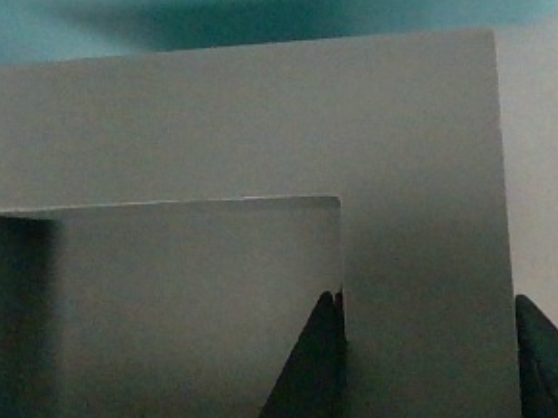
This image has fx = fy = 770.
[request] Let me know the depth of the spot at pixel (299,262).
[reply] 10.5cm
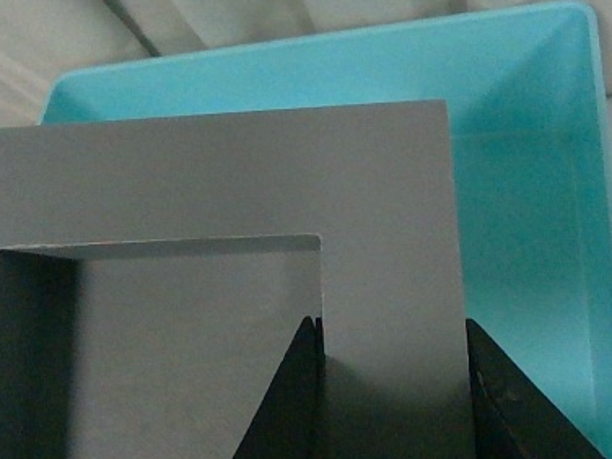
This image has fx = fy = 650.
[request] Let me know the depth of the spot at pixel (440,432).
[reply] 8.6cm
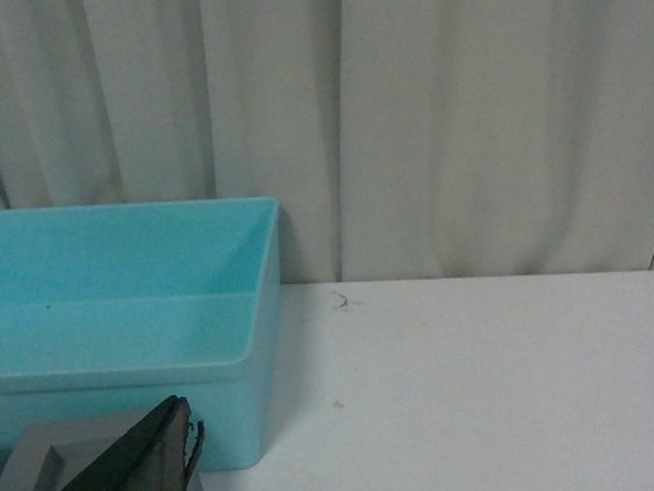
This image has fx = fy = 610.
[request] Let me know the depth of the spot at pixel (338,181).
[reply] 56.3cm
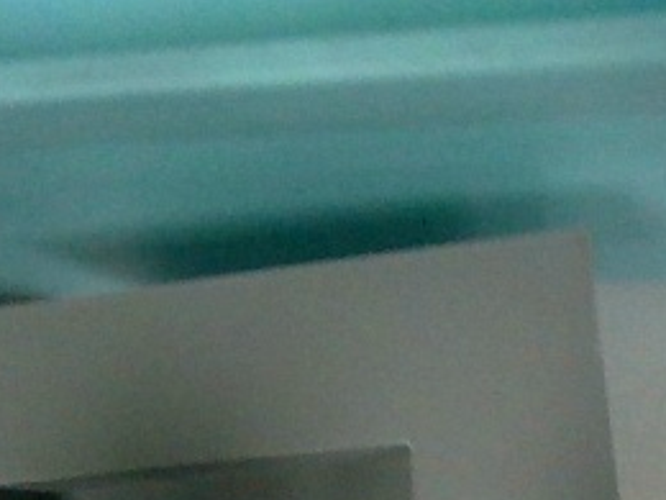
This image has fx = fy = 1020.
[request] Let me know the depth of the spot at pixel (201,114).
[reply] 10.7cm
